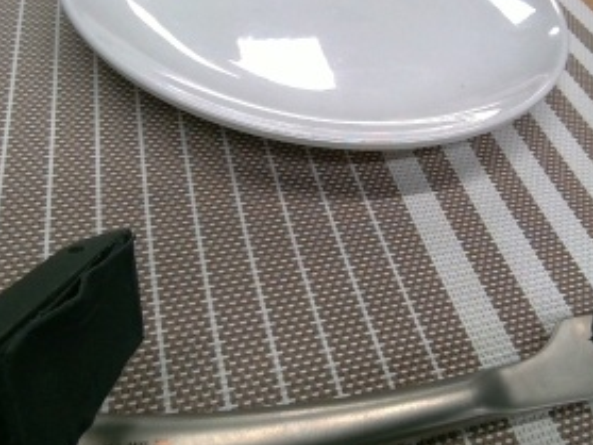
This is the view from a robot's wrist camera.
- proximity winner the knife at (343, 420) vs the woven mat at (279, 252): The knife.
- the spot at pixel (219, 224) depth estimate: 0.132 meters.
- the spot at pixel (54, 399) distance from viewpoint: 0.063 meters.
